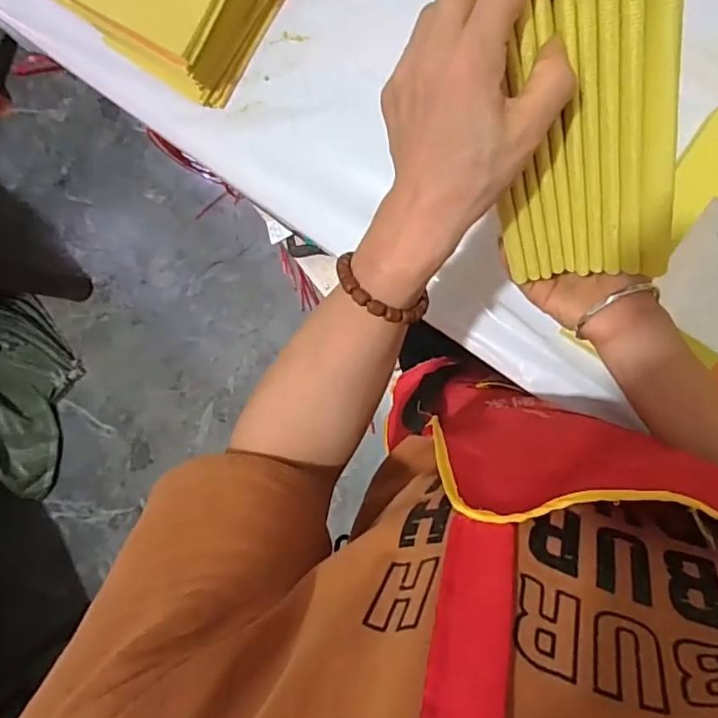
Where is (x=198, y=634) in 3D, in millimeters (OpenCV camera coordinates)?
(-52, 91, 201)

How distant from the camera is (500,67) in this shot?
222 millimetres

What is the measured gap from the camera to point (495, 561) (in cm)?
20.2

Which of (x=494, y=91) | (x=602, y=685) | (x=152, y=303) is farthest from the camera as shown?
(x=152, y=303)

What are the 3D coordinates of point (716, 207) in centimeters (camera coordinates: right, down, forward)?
(28.5, -12.2, 39.7)

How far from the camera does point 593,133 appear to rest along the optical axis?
0.867 feet

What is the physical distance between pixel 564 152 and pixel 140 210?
1.561m

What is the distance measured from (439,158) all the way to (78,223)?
1.599m

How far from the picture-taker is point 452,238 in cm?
26.1

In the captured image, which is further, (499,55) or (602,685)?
(499,55)

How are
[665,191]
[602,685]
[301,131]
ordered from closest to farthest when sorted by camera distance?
[602,685], [665,191], [301,131]

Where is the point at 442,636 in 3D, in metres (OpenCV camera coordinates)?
(0.028, 0.088, 0.182)

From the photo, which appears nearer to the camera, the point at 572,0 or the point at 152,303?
the point at 572,0

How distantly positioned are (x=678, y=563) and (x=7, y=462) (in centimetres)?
177.1

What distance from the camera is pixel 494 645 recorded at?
17.7 cm

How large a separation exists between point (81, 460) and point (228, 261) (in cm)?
69.0

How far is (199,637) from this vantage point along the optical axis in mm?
199

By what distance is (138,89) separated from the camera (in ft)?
1.732

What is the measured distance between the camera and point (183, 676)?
183mm

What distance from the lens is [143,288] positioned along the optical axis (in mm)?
1595

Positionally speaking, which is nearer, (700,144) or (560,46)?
(560,46)

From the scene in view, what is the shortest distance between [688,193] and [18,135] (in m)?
1.884

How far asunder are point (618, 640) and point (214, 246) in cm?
146.9
